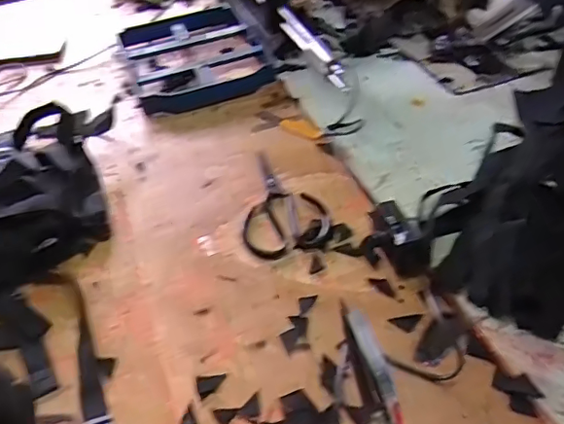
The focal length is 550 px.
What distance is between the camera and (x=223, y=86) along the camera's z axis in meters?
0.84

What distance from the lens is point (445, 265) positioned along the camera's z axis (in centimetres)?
58.0

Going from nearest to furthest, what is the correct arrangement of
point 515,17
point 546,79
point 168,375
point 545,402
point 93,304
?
point 545,402 < point 168,375 < point 93,304 < point 546,79 < point 515,17

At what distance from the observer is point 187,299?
584 mm

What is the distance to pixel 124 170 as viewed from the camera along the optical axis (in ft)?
2.40

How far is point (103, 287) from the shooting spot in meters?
0.60

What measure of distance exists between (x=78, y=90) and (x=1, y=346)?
1.558ft

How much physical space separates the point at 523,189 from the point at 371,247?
0.556 feet

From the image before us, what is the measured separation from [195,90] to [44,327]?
42.4 cm

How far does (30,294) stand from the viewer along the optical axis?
595 millimetres

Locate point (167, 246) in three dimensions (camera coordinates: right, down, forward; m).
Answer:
(-0.133, 0.040, 0.636)

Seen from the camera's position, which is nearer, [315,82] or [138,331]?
[138,331]

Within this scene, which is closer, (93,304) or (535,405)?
(535,405)

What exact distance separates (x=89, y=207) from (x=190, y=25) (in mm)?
443

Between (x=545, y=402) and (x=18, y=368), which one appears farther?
(x=18, y=368)

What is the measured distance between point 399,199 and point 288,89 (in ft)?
0.92

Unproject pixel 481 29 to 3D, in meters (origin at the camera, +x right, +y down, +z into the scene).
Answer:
(0.335, -0.306, 0.918)

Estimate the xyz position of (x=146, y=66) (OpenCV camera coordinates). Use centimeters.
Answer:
(-22.6, -24.2, 91.1)

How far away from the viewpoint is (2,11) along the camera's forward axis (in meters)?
1.10

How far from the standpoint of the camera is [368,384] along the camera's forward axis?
0.34m

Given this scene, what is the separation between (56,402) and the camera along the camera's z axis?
0.51 metres

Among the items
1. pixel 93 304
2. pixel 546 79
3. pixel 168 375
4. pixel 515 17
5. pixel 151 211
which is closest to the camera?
pixel 168 375

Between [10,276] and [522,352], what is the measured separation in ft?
1.74
